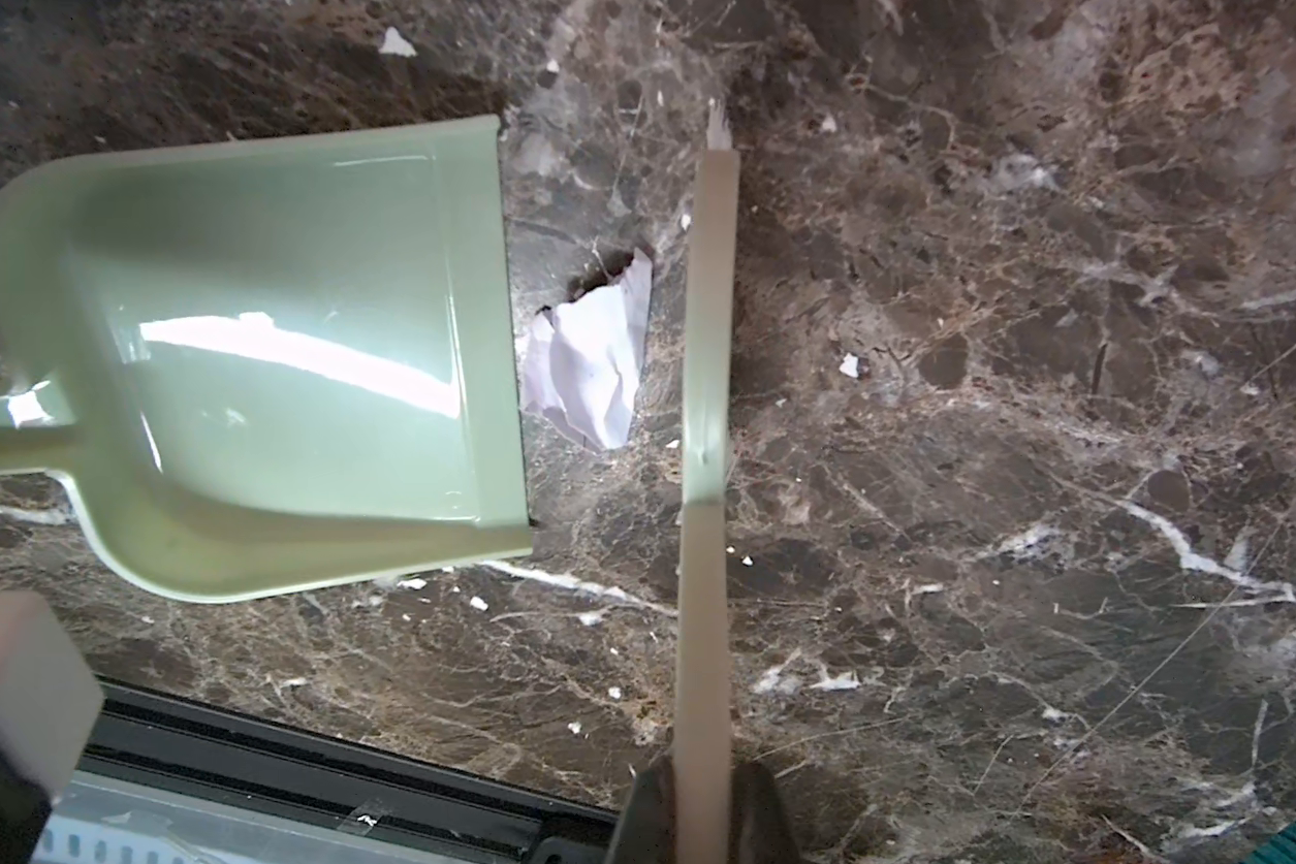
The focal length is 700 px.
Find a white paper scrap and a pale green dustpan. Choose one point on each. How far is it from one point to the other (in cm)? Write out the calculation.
White paper scrap: at (589, 339), depth ≈ 21.2 cm
Pale green dustpan: at (244, 309), depth ≈ 19.5 cm
Offset in the image plane ≈ 9.4 cm
Depth offset = 21.2 - 19.5 = 1.7 cm
Straight-line distance = √(offset in the image plane² + depth offset²) = √(9.4² + 1.7²) = 9.6 cm
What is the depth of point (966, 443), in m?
0.232
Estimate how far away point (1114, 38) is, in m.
0.177
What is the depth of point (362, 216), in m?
0.188
